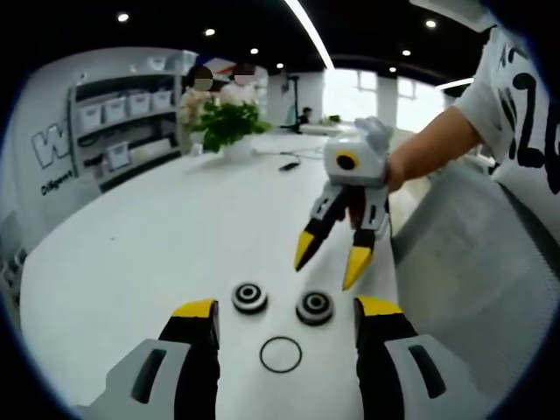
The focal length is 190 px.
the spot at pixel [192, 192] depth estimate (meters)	0.531
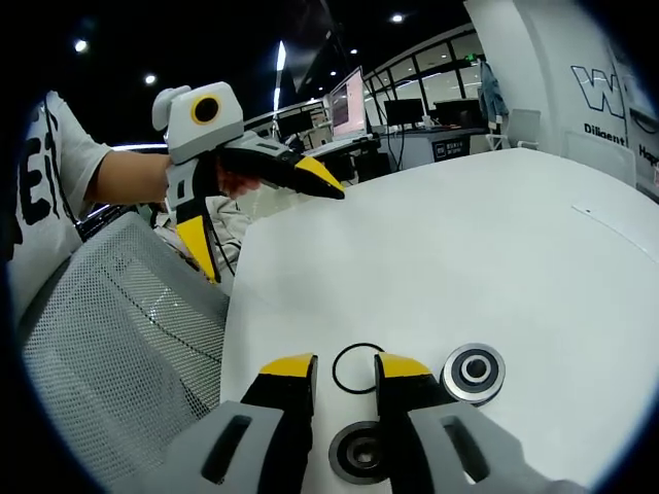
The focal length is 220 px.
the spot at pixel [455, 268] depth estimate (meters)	0.202
